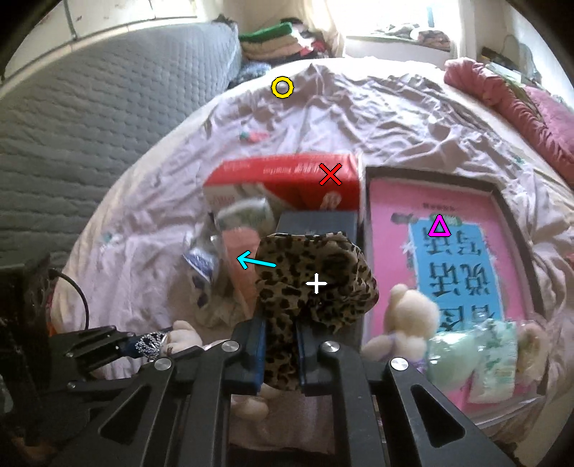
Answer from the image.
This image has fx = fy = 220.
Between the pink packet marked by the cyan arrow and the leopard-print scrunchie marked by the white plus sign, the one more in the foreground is the leopard-print scrunchie.
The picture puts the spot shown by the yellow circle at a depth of 55.8 cm.
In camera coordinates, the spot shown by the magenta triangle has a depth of 22.4 cm.
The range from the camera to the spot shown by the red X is 20.0 cm.
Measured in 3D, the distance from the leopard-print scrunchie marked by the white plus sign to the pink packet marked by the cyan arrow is 10.4 cm.
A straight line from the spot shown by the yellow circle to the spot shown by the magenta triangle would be 60.4 cm long.
